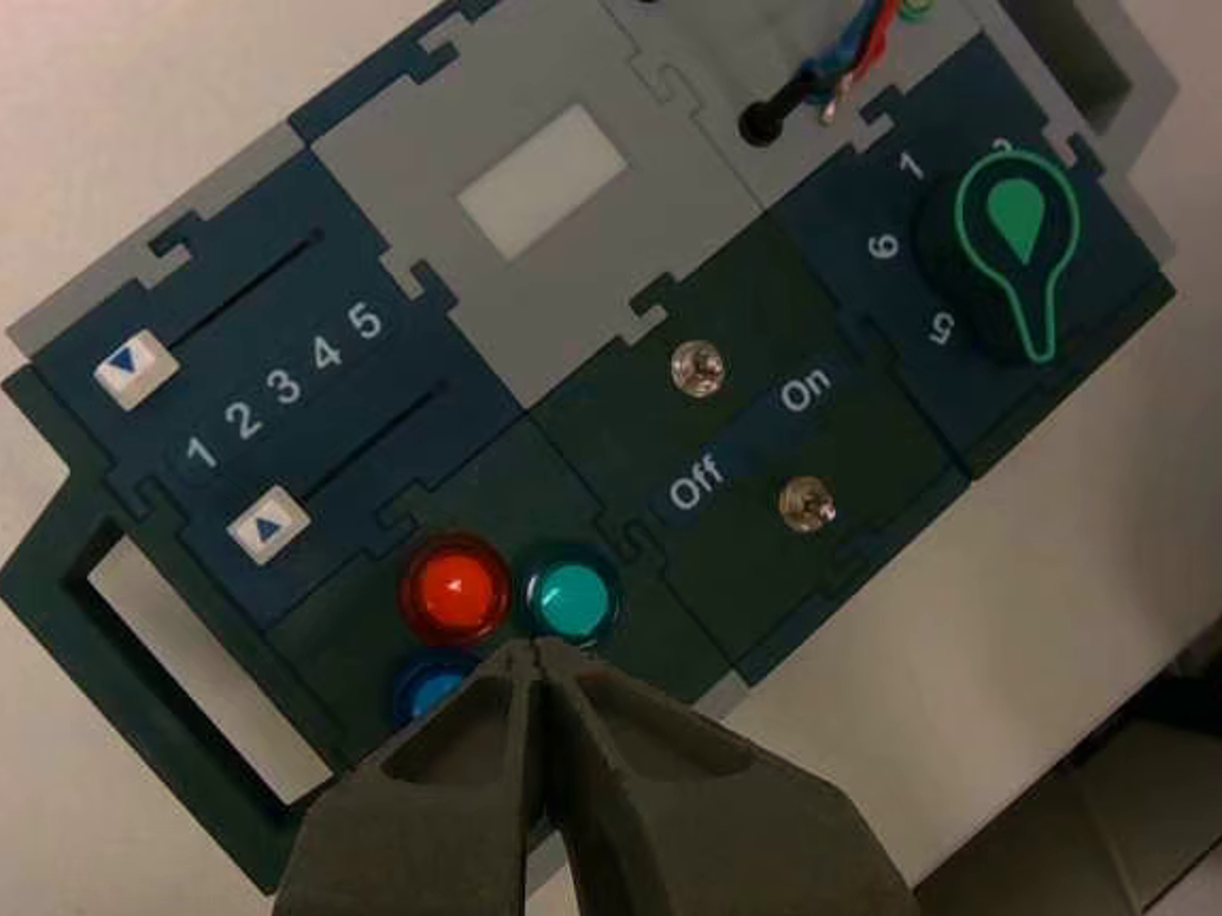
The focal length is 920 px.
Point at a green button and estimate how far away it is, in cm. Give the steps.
Pixel: (574, 604)
Endpoints: (534, 602), (613, 602)
Span in the image = 613 - 534 = 79 px
Physical span ≈ 2.3 cm
Depth = focal length × physical span / span in the image = 920 × 2.3 / 79 = 26.8 cm
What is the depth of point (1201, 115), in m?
0.404
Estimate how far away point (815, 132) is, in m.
0.288
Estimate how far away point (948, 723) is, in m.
0.382
